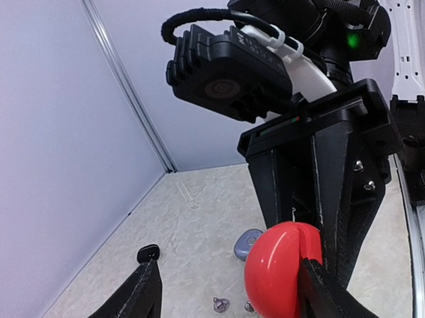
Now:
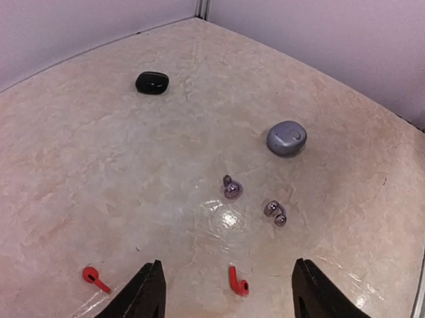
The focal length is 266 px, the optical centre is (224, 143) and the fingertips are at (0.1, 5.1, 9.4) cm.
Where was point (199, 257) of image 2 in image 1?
out of view
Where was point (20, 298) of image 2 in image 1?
out of view
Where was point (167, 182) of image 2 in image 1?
out of view
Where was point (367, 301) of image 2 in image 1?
out of view
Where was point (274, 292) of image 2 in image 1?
out of view
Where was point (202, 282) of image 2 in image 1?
out of view
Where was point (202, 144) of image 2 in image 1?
[194, 282]
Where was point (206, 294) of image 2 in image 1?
out of view
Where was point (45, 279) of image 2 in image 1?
out of view
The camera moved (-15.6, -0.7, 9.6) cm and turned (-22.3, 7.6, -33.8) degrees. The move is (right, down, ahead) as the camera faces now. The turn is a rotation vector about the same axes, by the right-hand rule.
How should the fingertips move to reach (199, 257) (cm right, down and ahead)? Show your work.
In image 1: out of view, so can't triangulate
Depth ≈ 24.2 cm
Right of the camera ≈ -2.5 cm
Down from the camera ≈ 11.2 cm
Offset = (right, down, depth) − fingertips = (-2.5, 11.2, 24.2) − (0.1, 5.1, 9.4) = (-2.6, 6.1, 14.8) cm
Between the fingers? no
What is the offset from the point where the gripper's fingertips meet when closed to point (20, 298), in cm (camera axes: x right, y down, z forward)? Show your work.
In image 1: out of view, so can't triangulate
Depth ≈ 16.7 cm
Right of the camera ≈ -19.4 cm
Down from the camera ≈ 14.8 cm
Offset = (right, down, depth) − fingertips = (-19.4, 14.8, 16.7) − (0.1, 5.1, 9.4) = (-19.5, 9.7, 7.3) cm
Between the fingers? no
